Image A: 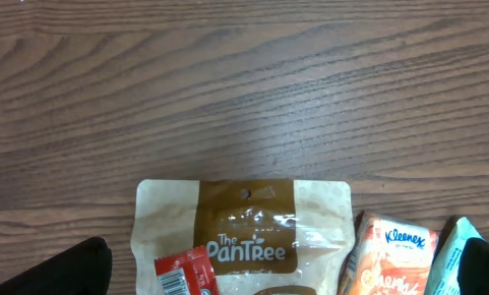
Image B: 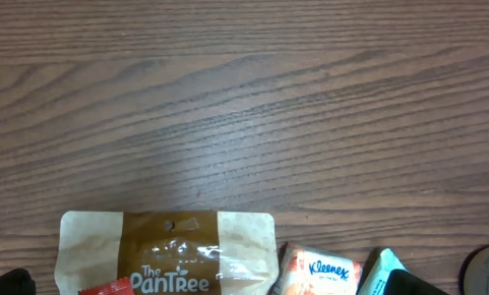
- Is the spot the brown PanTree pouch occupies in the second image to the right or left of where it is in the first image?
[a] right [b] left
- b
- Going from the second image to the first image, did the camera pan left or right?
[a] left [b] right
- a
